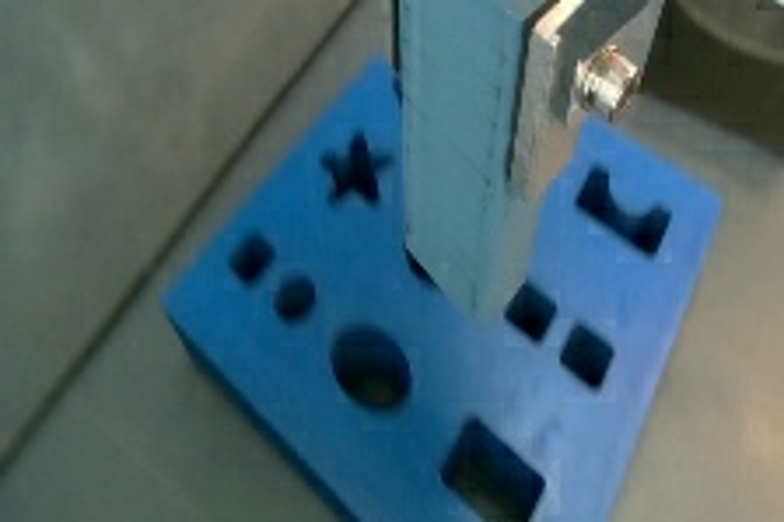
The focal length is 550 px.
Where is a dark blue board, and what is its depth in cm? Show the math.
Pixel: (484, 464)
Endpoints: (199, 260), (642, 424)
Span in pixels = √((642 - 199)² + (424 - 260)²) = 472 px
Actual span ≈ 23.8 cm
Distance = focal length · actual span / span in pixels = 550 · 23.8 / 472 = 27.7 cm
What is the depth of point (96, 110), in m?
0.336
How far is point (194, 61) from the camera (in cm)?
37.9
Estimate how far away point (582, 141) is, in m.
0.341
